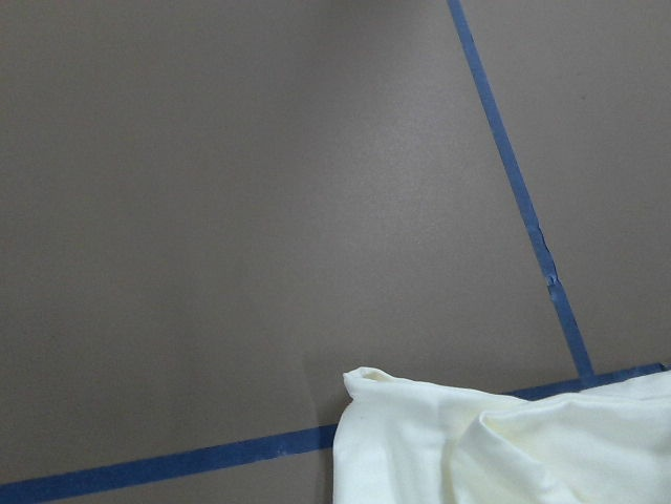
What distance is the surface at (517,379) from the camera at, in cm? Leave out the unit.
25.5
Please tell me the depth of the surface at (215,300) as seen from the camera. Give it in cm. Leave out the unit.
24.4
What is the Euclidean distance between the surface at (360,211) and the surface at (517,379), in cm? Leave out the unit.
12.3
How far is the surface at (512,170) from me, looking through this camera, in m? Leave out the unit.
0.305
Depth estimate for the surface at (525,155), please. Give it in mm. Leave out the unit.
312
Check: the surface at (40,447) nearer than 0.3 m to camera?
Yes
